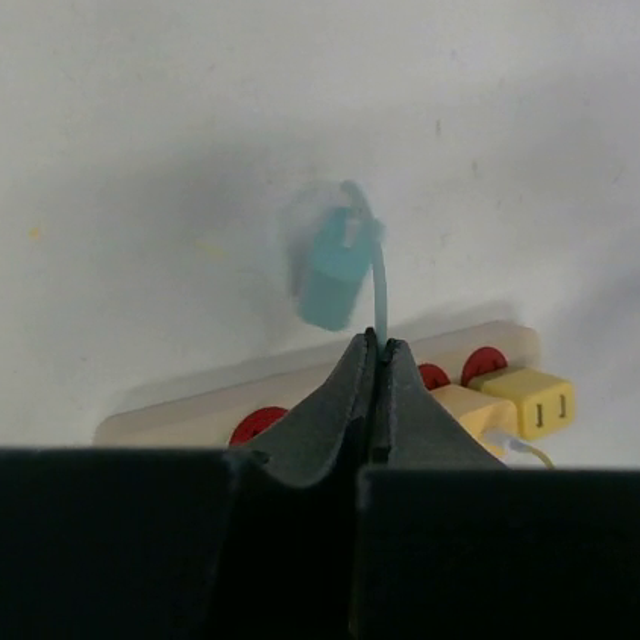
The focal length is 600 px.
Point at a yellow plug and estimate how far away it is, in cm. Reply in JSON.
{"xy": [540, 396], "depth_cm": 30.4}
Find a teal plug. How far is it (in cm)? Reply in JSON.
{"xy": [341, 252], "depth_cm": 29.8}
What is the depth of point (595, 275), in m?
0.450
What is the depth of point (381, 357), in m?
0.127
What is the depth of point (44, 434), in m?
0.243
